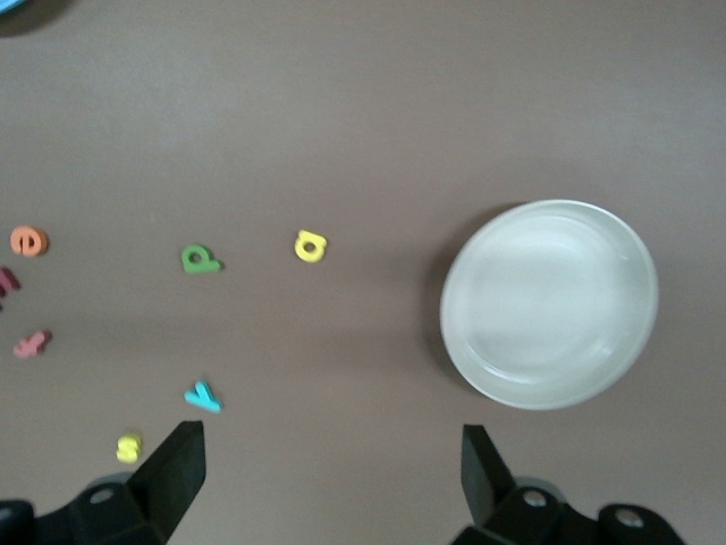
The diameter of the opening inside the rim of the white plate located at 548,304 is 0.19 metres.
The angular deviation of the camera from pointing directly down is 13°.
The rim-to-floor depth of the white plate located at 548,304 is 0.02 metres.
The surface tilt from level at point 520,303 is 1°.
